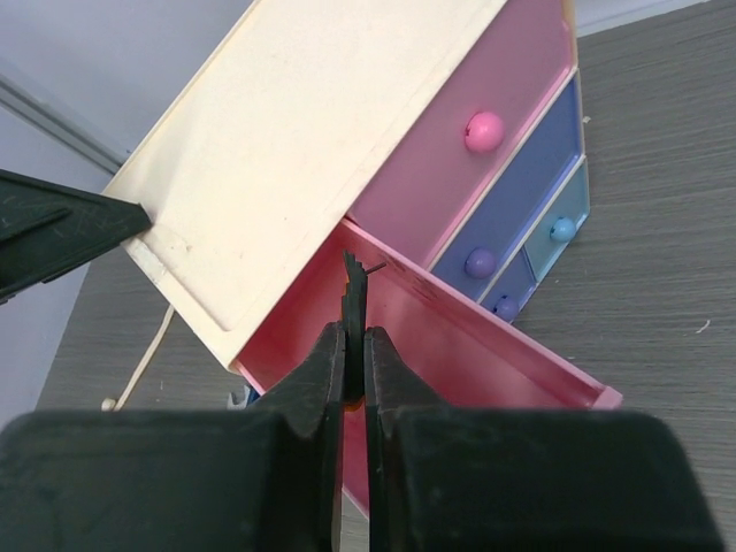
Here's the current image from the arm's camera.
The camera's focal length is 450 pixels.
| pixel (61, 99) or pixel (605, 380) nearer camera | pixel (605, 380) |
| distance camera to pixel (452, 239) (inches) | 10 |
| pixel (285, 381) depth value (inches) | 4 |
